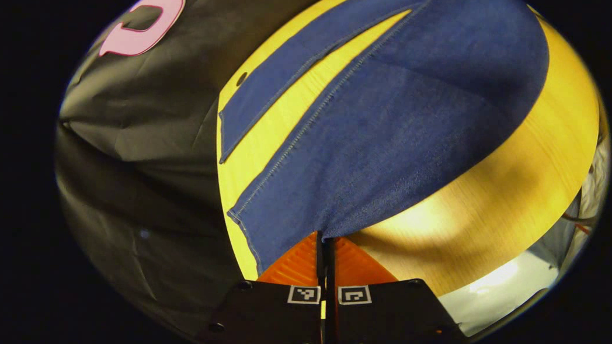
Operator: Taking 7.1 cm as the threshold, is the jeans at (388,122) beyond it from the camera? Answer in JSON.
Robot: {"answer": true}
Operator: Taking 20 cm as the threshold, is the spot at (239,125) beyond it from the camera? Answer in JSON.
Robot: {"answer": true}
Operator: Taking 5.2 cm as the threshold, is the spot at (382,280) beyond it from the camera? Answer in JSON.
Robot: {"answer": true}
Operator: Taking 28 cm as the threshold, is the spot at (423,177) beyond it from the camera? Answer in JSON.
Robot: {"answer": false}
